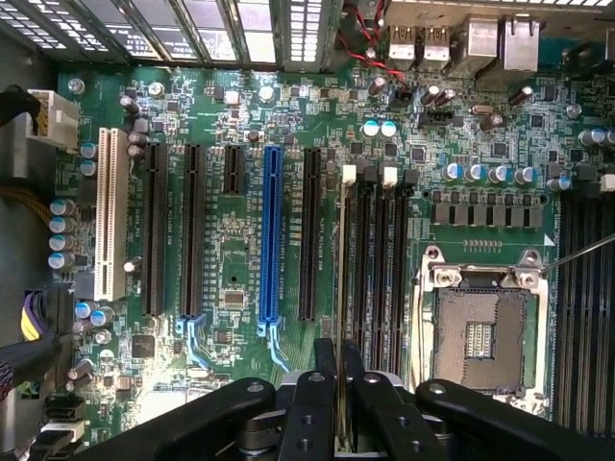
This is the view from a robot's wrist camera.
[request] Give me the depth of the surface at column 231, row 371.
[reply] roughly 0.204 m
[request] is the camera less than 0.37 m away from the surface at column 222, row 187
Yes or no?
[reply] yes
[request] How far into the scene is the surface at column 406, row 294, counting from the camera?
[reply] roughly 0.207 m
